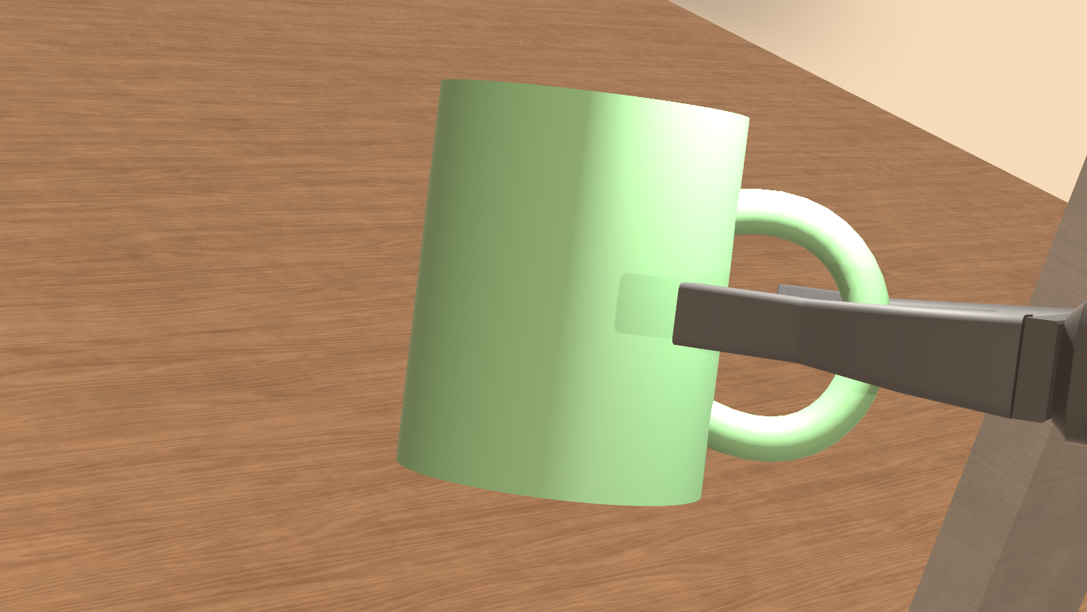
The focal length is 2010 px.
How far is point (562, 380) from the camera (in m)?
0.409
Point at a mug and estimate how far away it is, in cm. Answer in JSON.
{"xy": [592, 297], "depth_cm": 40.9}
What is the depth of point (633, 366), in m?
0.412
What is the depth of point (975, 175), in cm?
492.0
